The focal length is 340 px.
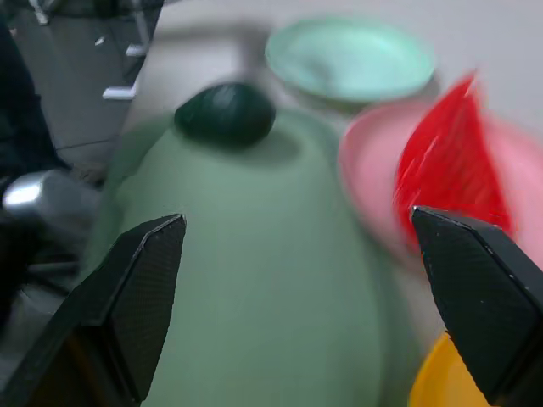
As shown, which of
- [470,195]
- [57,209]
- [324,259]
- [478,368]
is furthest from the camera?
[57,209]

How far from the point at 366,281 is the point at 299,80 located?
21.8cm

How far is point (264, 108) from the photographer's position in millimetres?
271

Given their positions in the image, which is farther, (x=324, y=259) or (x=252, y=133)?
(x=252, y=133)

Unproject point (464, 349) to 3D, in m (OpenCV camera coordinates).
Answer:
(0.045, 0.034, 0.076)

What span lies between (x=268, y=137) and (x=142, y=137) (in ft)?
0.39

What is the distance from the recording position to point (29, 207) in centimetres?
37.5

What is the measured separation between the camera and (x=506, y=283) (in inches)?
2.43

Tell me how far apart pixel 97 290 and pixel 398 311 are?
19.2cm

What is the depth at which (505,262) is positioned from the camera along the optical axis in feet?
0.21

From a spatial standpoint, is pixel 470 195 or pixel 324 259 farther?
pixel 324 259

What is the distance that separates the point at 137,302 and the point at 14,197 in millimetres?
408

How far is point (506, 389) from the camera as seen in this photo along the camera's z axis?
6.4cm

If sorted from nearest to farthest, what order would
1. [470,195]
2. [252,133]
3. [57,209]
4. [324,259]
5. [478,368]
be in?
[478,368]
[470,195]
[324,259]
[252,133]
[57,209]

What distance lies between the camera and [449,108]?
9.55 inches

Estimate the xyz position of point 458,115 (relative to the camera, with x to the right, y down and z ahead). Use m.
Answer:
(0.133, -0.060, 0.230)

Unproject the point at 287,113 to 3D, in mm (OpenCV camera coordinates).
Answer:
(20, -90, 335)

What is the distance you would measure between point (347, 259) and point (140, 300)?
0.598 ft

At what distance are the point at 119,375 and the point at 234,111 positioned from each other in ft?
0.75

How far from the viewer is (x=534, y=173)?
0.904 feet

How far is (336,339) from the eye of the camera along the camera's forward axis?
0.636ft

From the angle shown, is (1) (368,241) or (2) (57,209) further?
(2) (57,209)

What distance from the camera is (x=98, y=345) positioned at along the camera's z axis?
2.22 inches
